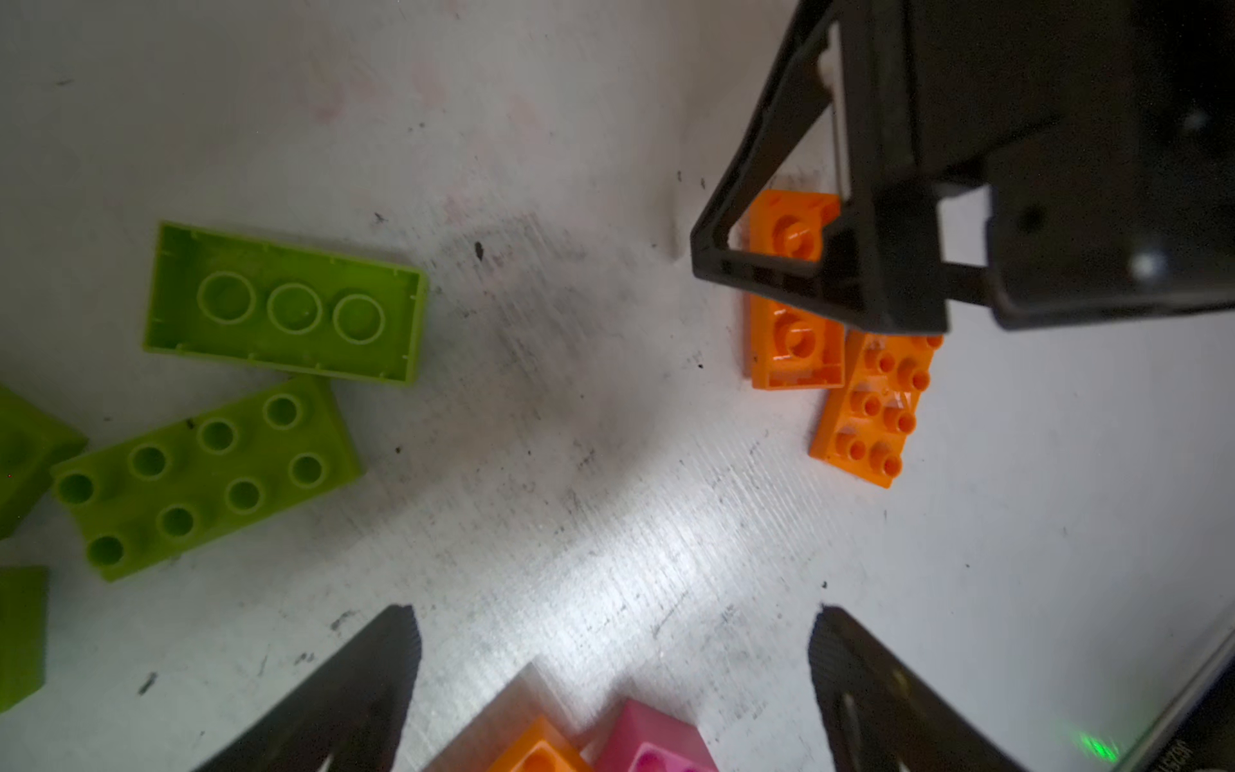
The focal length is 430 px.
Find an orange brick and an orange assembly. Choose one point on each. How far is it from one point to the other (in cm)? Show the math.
Orange brick: pixel (868, 422), depth ~ 16.0 cm
Orange assembly: pixel (795, 339), depth ~ 15.2 cm
Gap in the image plane ~ 4.2 cm
Depth gap = 16.0 - 15.2 = 0.8 cm
Total distance = sqrt(gap in the image plane**2 + depth gap**2) = sqrt(4.2**2 + 0.8**2) = 4.3 cm
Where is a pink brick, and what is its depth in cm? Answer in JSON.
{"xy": [653, 744], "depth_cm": 13.5}
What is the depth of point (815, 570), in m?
0.17
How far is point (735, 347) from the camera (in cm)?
15.7
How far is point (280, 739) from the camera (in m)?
0.06
